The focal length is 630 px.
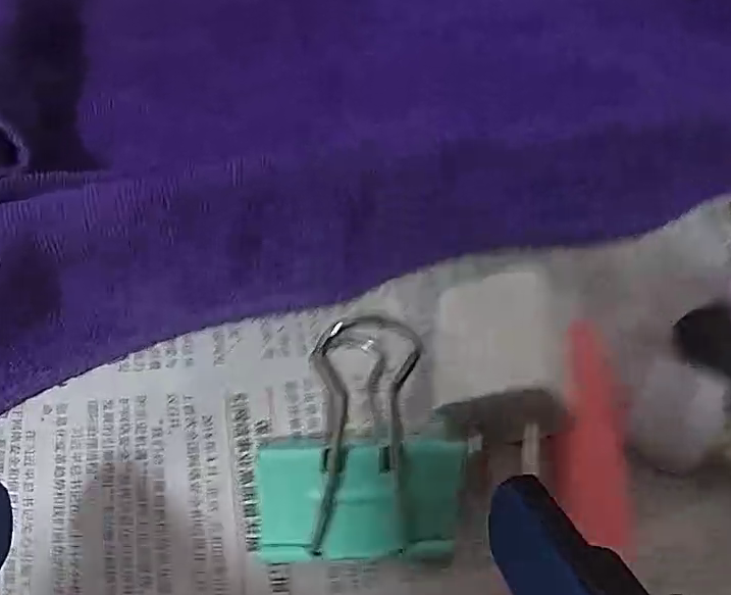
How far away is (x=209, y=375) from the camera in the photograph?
14.3 cm

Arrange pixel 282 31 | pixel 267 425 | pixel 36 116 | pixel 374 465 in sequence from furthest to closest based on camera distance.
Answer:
pixel 282 31
pixel 36 116
pixel 267 425
pixel 374 465

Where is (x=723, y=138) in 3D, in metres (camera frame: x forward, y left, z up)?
(0.163, -0.110, 0.047)

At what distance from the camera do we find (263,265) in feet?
0.470

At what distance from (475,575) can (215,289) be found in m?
0.087

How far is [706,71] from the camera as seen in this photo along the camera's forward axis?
0.738 feet

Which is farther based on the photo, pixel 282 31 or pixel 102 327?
pixel 282 31

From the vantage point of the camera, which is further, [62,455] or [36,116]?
[36,116]

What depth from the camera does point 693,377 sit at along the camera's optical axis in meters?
0.129

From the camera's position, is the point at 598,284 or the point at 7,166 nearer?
the point at 7,166

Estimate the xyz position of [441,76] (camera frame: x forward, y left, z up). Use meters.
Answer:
(0.203, -0.028, 0.075)

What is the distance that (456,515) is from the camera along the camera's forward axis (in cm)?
12.0

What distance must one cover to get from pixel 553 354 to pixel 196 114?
128mm

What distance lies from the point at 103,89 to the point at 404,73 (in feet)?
0.335

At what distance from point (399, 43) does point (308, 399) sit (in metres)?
0.136

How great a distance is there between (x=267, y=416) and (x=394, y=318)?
0.131ft

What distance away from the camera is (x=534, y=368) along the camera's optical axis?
0.121 m

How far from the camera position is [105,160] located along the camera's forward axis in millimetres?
171

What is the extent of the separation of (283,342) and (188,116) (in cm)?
8.3

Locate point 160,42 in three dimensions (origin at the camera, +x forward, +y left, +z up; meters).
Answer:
(0.206, 0.072, 0.094)

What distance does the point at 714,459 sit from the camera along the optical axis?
128 mm

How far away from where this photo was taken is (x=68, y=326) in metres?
0.135

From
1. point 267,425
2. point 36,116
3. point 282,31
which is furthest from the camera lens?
point 282,31
